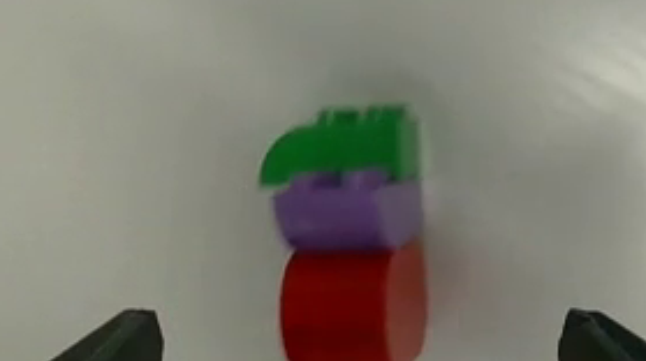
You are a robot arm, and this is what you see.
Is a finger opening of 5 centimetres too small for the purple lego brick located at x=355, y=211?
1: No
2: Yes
1
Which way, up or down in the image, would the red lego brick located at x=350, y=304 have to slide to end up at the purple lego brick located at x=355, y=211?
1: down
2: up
2
